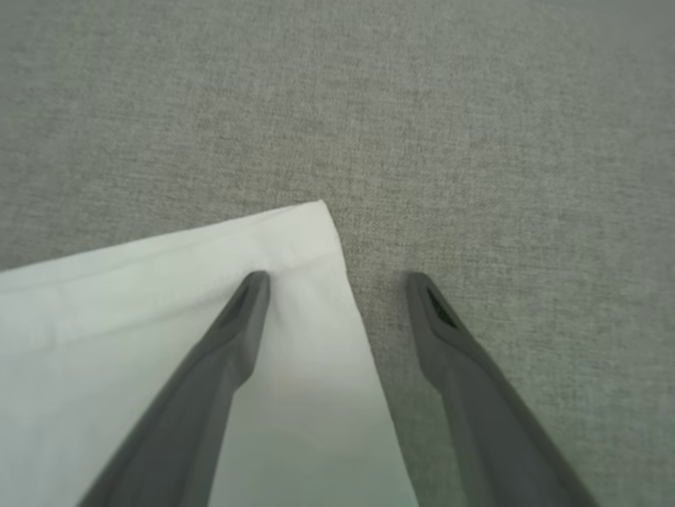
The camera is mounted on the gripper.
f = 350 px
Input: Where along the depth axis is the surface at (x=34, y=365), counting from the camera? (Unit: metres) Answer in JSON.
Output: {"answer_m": 0.084}
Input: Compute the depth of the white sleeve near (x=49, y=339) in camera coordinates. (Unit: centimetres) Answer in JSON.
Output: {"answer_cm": 8.5}
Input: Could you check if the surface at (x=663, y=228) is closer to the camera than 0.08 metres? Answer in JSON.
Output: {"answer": false}
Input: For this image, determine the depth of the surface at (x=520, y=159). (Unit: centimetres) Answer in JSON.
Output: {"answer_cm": 11.2}
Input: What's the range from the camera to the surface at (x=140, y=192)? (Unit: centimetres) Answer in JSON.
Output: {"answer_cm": 9.6}
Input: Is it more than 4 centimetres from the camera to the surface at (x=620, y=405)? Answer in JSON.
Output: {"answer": true}
